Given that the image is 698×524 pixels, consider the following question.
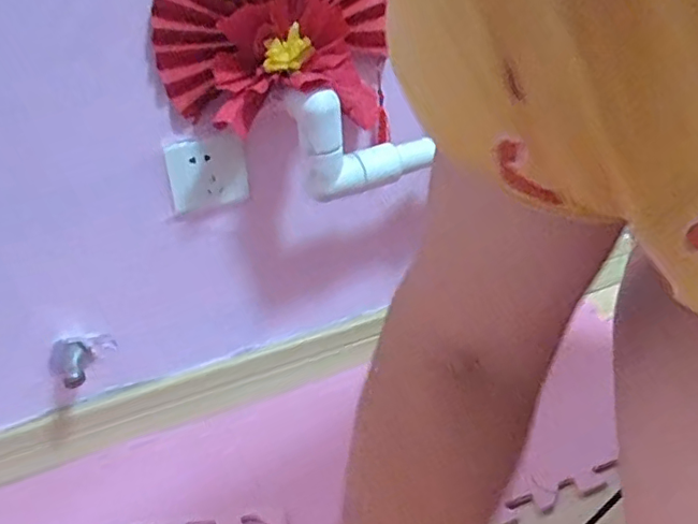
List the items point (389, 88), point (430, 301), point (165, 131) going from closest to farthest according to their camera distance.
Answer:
point (430, 301) < point (165, 131) < point (389, 88)

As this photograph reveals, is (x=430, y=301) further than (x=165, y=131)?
No

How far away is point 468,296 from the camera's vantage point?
338mm

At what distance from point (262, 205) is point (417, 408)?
421 millimetres

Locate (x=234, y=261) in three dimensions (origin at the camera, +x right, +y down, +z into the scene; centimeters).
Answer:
(-13.6, -0.1, 72.0)

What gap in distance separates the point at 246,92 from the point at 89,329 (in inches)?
12.70

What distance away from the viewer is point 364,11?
0.64 m

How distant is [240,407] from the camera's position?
77.4 cm

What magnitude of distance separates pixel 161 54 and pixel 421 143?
0.909ft

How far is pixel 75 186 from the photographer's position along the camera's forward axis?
2.042ft

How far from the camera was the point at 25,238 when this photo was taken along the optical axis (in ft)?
2.07

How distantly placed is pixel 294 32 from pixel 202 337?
1.200 ft

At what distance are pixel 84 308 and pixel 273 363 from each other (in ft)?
0.80

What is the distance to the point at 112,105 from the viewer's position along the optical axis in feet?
1.95

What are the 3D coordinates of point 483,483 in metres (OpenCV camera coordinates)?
(0.076, 0.126, 0.348)

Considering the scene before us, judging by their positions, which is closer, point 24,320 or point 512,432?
point 512,432

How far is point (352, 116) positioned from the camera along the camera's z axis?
2.187 feet

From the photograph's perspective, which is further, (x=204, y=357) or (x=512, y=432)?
(x=204, y=357)

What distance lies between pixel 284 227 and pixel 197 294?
13.2 cm

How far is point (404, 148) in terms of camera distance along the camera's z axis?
65.1cm

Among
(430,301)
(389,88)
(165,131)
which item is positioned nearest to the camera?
(430,301)

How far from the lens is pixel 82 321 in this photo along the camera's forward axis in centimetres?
67.4

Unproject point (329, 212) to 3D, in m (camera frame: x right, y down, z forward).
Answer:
(-0.025, -0.060, 0.743)
